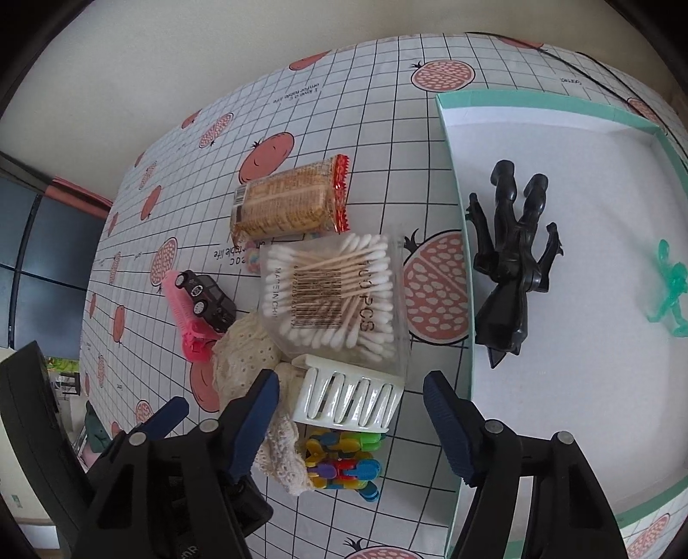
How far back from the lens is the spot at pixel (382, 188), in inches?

6.8 in

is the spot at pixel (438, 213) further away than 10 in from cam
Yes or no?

no

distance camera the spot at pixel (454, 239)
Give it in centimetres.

14.8 cm

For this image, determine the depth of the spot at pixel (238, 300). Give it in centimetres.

20.5 cm

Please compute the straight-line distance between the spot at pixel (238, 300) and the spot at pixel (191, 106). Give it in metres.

0.594 m

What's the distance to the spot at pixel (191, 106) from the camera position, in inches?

16.5 in

